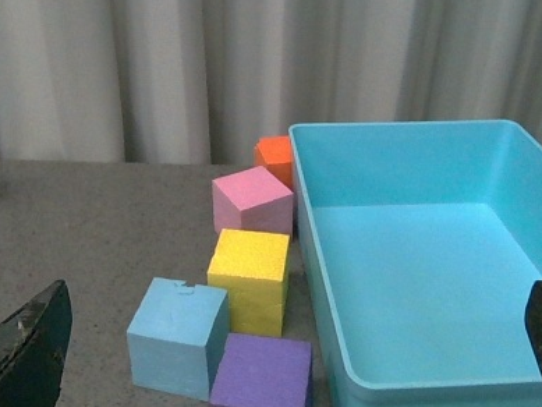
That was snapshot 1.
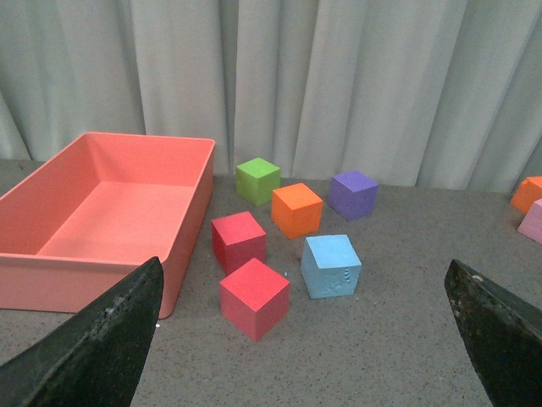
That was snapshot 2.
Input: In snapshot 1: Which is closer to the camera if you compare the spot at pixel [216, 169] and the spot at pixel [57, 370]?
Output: The spot at pixel [57, 370].
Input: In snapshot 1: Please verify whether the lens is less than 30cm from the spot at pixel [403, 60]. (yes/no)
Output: No.
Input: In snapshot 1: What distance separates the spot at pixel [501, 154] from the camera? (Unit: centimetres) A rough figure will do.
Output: 61cm.
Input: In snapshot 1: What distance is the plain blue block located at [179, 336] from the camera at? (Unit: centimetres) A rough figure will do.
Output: 39cm.
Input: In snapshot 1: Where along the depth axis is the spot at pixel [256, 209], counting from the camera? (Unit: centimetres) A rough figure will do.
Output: 51cm.
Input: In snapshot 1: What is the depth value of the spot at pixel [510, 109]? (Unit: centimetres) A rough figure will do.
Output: 68cm.
